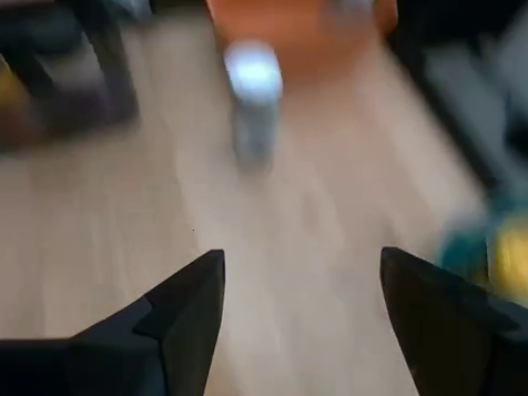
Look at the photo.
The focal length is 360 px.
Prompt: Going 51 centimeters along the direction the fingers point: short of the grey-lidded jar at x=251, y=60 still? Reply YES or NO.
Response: NO

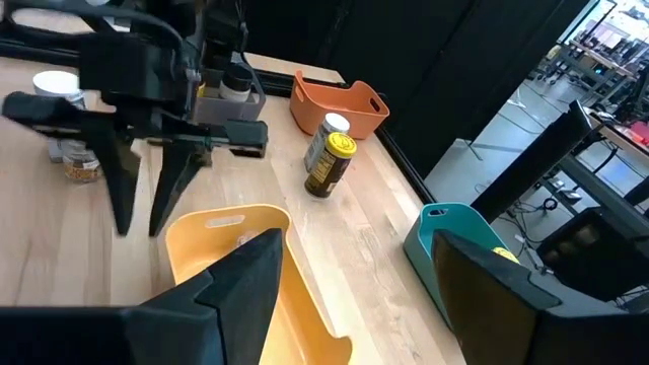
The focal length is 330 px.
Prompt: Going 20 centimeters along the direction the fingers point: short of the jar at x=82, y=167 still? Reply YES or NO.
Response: YES

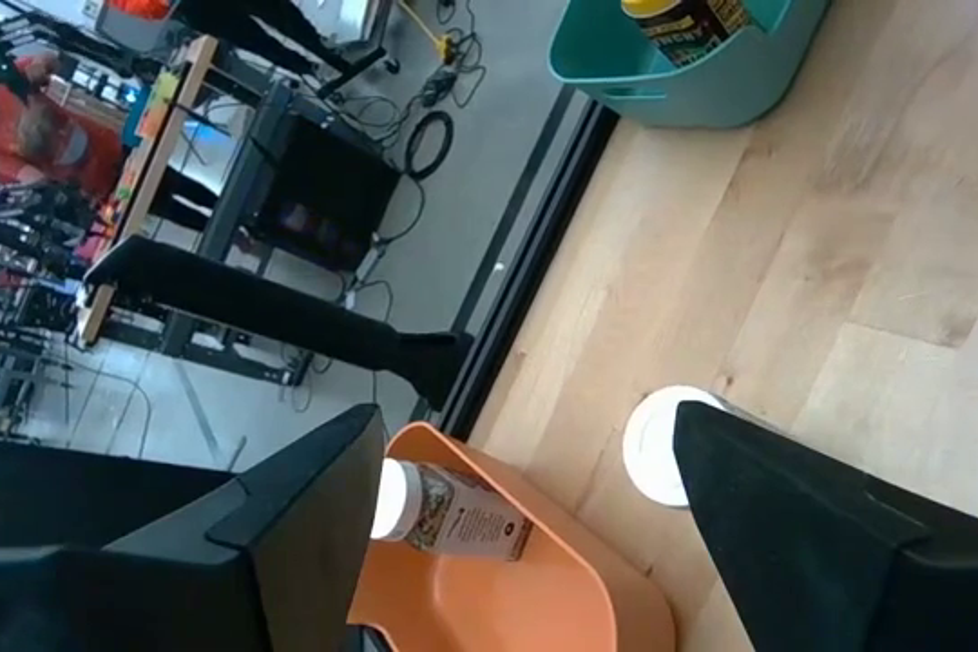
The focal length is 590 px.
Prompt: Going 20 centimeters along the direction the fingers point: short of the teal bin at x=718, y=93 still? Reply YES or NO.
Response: YES

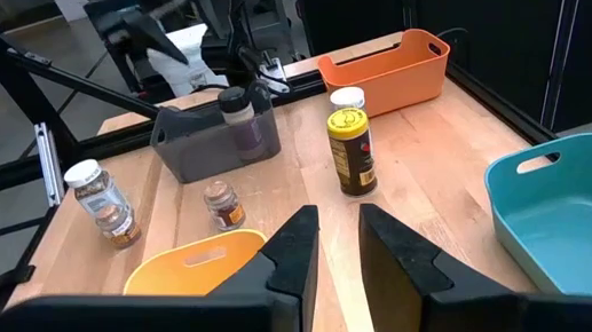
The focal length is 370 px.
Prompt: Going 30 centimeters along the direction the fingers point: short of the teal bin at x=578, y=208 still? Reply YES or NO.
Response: NO

